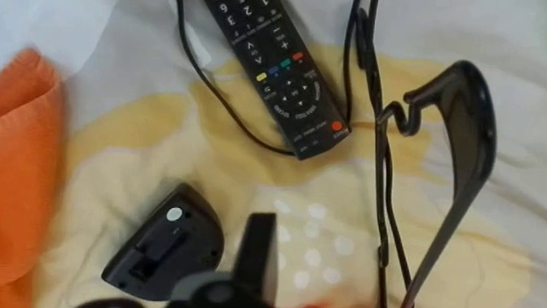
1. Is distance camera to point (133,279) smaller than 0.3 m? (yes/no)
no
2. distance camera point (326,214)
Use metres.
approximately 0.496 m
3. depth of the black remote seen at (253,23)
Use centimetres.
approximately 45.6 cm
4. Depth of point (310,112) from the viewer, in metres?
approximately 0.470 m
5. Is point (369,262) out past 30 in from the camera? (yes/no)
no
